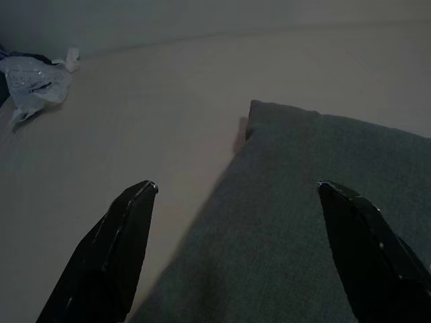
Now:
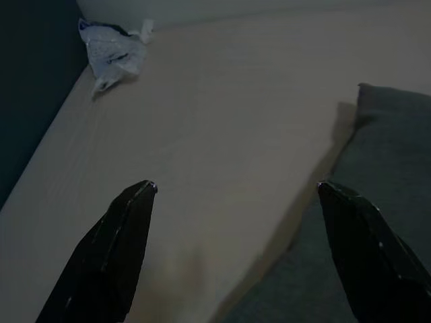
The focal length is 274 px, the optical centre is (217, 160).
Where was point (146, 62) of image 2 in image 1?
[70, 89]
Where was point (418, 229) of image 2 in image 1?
[268, 224]
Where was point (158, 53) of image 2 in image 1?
[83, 80]
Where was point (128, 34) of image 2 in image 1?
[53, 63]
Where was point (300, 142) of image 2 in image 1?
[207, 157]
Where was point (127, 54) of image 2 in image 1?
[50, 82]
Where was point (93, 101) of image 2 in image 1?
[14, 131]
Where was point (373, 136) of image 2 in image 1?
[251, 146]
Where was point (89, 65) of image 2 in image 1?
[10, 96]
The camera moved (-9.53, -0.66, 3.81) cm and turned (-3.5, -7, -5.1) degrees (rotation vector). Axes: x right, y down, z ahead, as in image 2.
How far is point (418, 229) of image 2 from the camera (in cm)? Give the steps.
In image 1: (268, 224)
Lens distortion: small
Without the rotation = (268, 224) rotated by (3.5, 7, 5.1) degrees = (297, 214)
Disparity in x = 297 - 418 = -121 px
Pixels from centre = 297 - 217 = 80 px
Depth = (focal length * move right - pixels from centre * move ahead) / disparity = (274 * (-9.53) - 80 * 3.81) / (-121) = (-2611.22 - 304.8) / (-121) = -2916.02 / (-121) = 24.1 cm
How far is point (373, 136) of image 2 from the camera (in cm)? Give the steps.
In image 1: (251, 146)
Lens distortion: small
Without the rotation = (251, 146) rotated by (3.5, 7, 5.1) degrees = (288, 133)
Disparity in x = 288 - 373 = -85 px
Pixels from centre = 288 - 217 = 71 px
Depth = (focal length * move right - pixels from centre * move ahead) / disparity = (274 * (-9.53) - 71 * 3.81) / (-85) = (-2611.22 - 270.51) / (-85) = -2881.73 / (-85) = 33.9 cm
